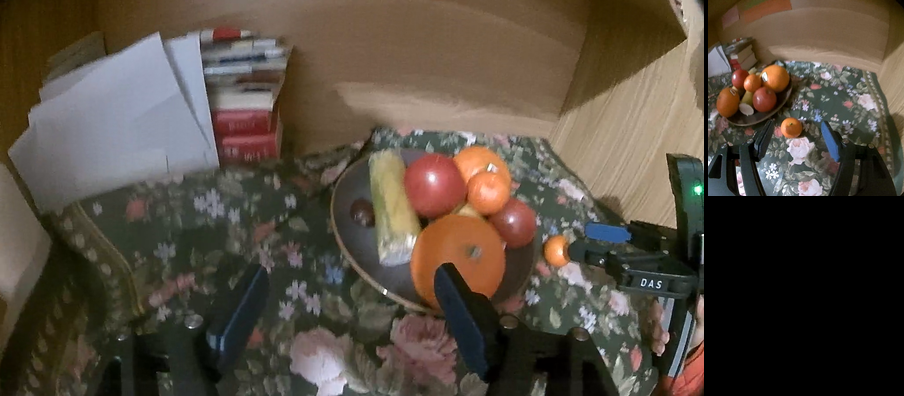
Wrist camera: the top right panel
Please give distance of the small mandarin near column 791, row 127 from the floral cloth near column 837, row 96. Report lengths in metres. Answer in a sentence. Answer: It's about 0.123 metres.
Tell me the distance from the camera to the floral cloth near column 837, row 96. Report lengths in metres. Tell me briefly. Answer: 0.200 metres, roughly.
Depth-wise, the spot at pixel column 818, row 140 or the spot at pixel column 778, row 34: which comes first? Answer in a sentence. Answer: The spot at pixel column 818, row 140 is nearer the lens.
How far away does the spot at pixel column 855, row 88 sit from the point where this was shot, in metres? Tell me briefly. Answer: Approximately 0.235 metres.
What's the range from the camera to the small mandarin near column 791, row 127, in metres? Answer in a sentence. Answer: It's 0.132 metres away.
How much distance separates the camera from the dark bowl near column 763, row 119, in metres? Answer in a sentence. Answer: I'd estimate 0.148 metres.
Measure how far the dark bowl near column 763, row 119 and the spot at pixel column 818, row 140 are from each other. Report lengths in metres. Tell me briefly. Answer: About 0.100 metres.
